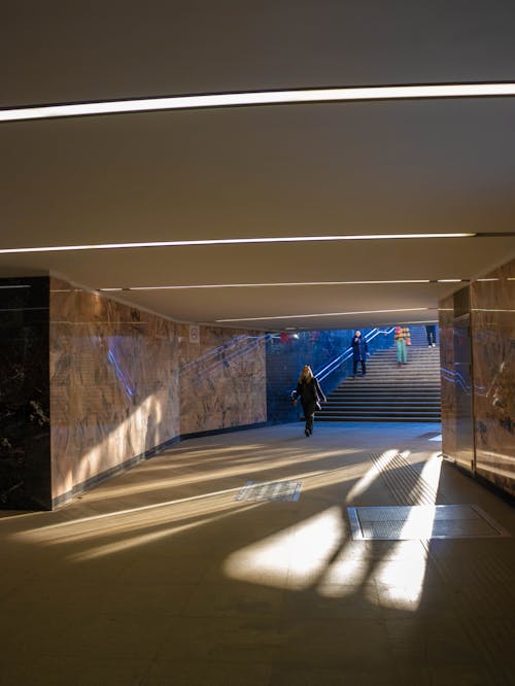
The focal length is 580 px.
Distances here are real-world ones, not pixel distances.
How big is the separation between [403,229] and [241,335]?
11.9 m

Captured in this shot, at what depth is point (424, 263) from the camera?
23.6 ft

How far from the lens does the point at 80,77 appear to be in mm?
2529

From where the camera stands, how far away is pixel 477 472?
861 centimetres

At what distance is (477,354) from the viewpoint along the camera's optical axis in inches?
342

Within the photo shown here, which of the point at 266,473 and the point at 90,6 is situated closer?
the point at 90,6

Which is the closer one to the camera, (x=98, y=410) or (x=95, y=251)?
(x=95, y=251)

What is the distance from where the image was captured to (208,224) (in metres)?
5.01

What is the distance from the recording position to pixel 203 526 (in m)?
6.40

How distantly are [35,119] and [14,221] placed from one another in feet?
6.93

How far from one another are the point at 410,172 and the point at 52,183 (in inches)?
93.5

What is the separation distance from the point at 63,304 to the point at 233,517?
3.62 meters

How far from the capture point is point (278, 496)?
775 centimetres

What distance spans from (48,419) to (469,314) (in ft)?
20.9

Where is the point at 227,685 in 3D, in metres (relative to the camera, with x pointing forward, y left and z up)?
(3.17, 0.16, -1.86)

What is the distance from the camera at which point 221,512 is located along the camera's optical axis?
7.02m

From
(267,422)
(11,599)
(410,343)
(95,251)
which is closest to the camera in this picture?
(11,599)

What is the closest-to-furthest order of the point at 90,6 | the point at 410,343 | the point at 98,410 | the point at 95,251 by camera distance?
1. the point at 90,6
2. the point at 95,251
3. the point at 98,410
4. the point at 410,343

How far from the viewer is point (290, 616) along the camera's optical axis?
4020mm

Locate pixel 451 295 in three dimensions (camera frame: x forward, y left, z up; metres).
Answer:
(10.30, -3.42, 0.84)

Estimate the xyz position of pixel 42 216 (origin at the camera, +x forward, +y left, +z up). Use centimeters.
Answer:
(470, 173, 101)

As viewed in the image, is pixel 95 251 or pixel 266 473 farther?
pixel 266 473

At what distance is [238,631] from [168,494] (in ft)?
14.6
